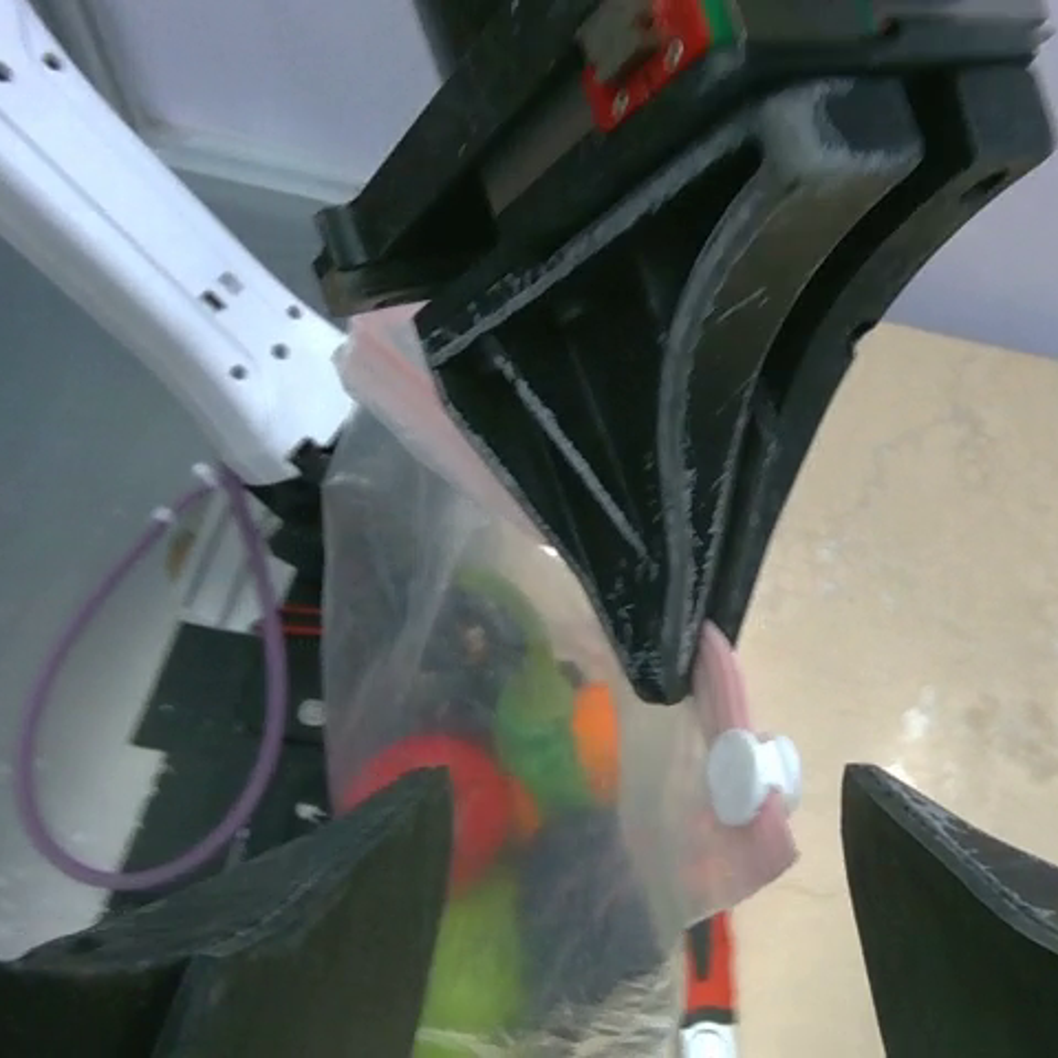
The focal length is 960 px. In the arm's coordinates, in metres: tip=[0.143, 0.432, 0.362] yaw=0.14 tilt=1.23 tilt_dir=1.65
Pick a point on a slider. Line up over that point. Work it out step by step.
Slider: at (750, 776)
Spot straight below the gripper: (518, 962)
Error right in the image ≈ 0.018 m
Error up in the image ≈ 0.001 m
Image right, in the arm's axes = (cos(yaw), sin(yaw)) = (cos(0.14), sin(0.14)) = (0.990, 0.140)
Image up, in the arm's axes = (-sin(yaw), cos(yaw)) = (-0.140, 0.990)
Move = error right * image right + error up * image up = 0.018 * (0.990, 0.140) + 0.001 * (-0.140, 0.990) = (0.018, 0.004) m
Target = tip + move = (0.143, 0.432) + (0.018, 0.004) = (0.161, 0.436) m
Length of the move = sqrt(0.018^2 + 0.004^2) = 0.018 m
Lined up to begin with (within 0.02 m)? 0.018 < 0.02, so yes
